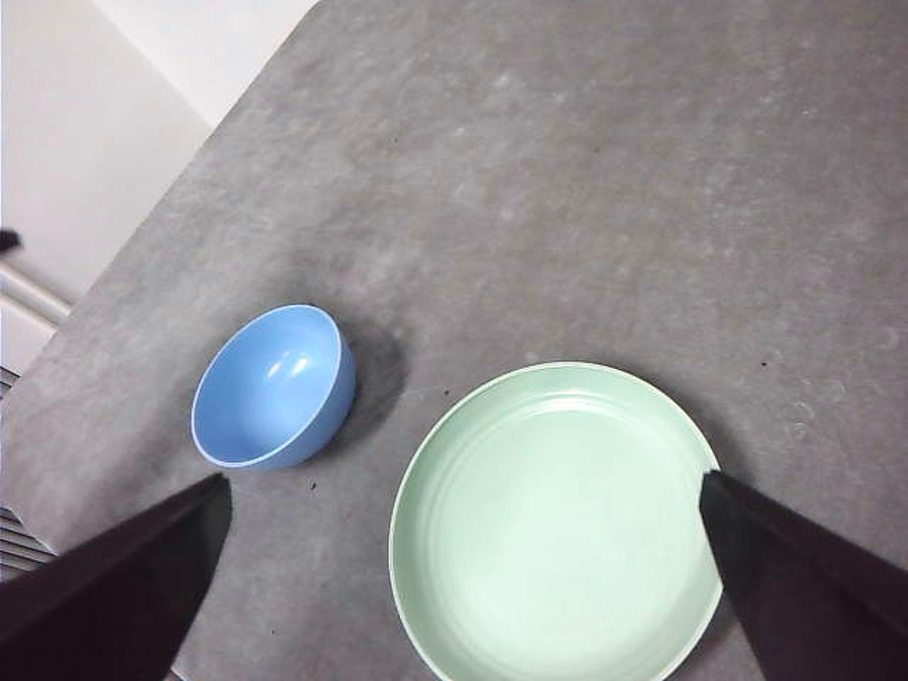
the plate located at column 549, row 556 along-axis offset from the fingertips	19.6 cm
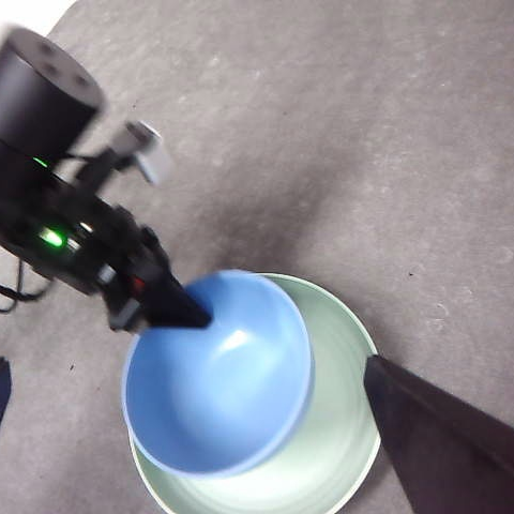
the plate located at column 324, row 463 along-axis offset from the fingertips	15.6 cm
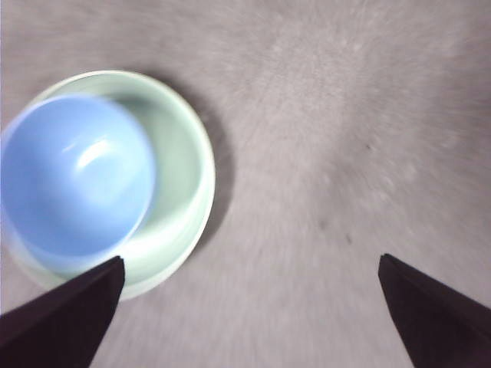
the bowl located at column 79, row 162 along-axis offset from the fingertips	19.8 cm
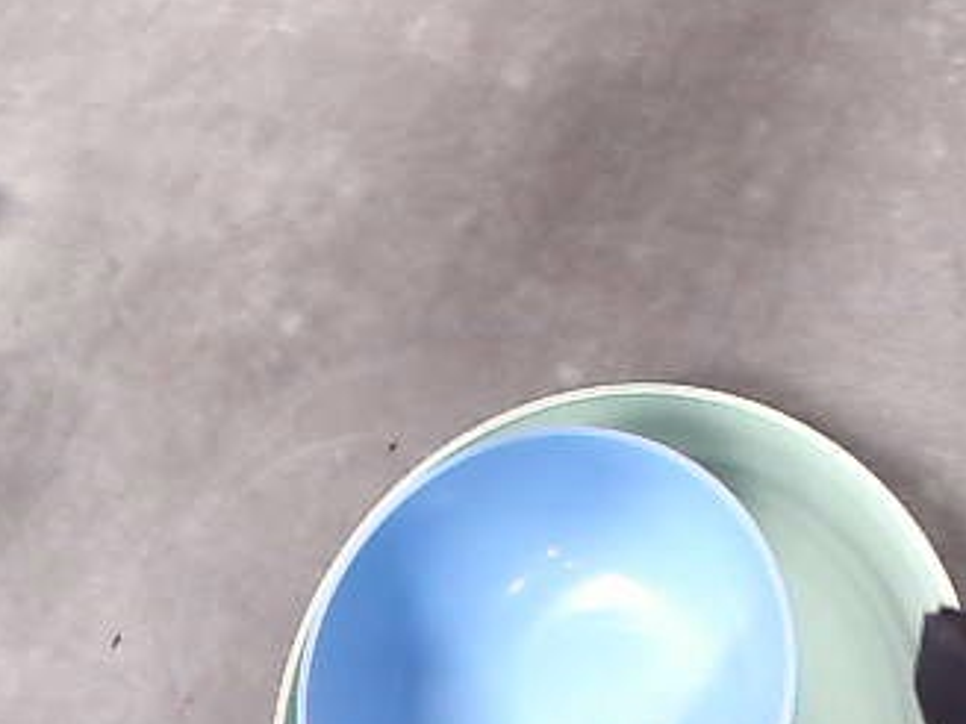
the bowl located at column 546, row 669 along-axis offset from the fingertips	23.0 cm
